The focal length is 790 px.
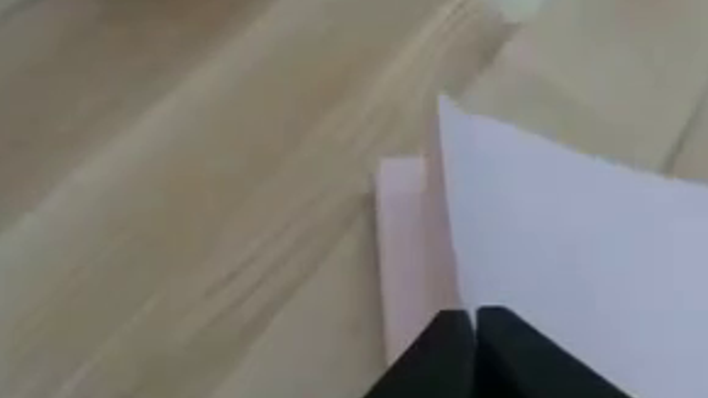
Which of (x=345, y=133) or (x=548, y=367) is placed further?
(x=345, y=133)

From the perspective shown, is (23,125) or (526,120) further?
(526,120)

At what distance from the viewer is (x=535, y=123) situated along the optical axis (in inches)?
6.62

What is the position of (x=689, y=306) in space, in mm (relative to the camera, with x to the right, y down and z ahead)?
(65, 21, 148)

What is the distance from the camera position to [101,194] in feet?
0.460

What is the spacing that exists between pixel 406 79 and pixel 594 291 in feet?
0.193

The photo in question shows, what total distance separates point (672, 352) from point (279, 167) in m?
0.081

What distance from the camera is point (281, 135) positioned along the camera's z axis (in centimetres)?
15.4

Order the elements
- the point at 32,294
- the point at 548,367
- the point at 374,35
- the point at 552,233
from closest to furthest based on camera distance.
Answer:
the point at 548,367, the point at 32,294, the point at 552,233, the point at 374,35

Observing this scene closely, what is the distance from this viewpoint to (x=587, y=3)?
7.51 inches

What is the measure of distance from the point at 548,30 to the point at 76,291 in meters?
0.118

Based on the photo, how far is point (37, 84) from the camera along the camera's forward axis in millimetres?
149

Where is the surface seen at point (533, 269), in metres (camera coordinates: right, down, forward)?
(0.033, 0.013, 0.143)

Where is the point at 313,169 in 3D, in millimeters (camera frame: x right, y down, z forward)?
(-7, -6, 151)

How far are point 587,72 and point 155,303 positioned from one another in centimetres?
10.9

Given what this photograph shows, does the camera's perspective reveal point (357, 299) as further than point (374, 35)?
No

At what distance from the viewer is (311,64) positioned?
16.4cm

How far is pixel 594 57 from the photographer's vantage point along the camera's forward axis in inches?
7.16

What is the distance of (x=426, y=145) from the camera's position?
0.522ft

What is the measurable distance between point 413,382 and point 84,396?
0.065m

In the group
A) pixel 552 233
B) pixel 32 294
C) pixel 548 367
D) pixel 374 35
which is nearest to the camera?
pixel 548 367

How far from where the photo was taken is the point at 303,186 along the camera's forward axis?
0.489ft

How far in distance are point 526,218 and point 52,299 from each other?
8.5 cm
